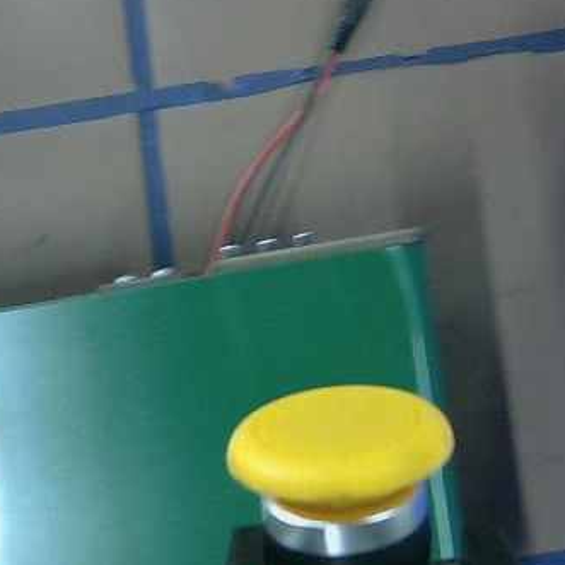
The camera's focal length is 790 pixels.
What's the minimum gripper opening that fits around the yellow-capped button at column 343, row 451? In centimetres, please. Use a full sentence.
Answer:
The true width of the yellow-capped button at column 343, row 451 is 4.1 cm.
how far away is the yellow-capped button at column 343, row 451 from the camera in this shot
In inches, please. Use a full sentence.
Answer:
From where the picture was taken, the yellow-capped button at column 343, row 451 is about 5.6 in away.
